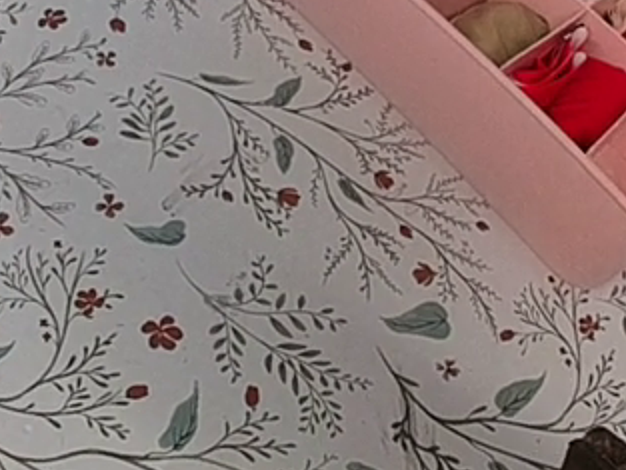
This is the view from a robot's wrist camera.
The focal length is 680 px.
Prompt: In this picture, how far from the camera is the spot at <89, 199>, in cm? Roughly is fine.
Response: 31 centimeters.

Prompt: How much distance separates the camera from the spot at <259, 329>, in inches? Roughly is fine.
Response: 12 inches.

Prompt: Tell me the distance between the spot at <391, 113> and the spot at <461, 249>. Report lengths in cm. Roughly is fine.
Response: 9 centimeters.

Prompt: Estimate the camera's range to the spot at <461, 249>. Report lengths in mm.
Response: 347 millimeters.

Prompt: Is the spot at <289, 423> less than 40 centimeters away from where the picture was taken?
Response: Yes.

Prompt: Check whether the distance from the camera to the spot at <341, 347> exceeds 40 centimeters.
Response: No.

